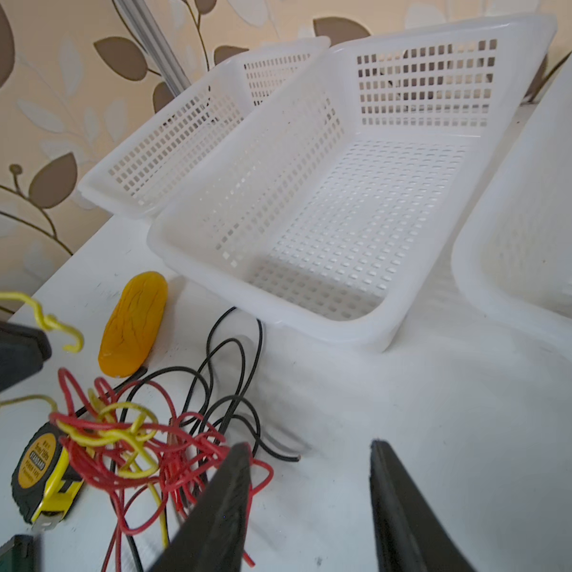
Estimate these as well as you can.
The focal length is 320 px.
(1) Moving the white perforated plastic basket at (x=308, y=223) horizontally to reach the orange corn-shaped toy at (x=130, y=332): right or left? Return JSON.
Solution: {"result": "left"}
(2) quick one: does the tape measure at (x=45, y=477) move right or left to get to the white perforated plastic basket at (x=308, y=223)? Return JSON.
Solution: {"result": "right"}
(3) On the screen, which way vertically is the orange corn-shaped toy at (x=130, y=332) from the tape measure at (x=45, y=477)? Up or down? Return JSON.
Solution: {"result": "up"}
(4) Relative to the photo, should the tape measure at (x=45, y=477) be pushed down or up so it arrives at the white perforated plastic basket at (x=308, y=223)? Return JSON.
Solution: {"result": "up"}
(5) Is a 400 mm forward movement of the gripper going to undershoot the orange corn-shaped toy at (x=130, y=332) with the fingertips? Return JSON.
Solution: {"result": false}
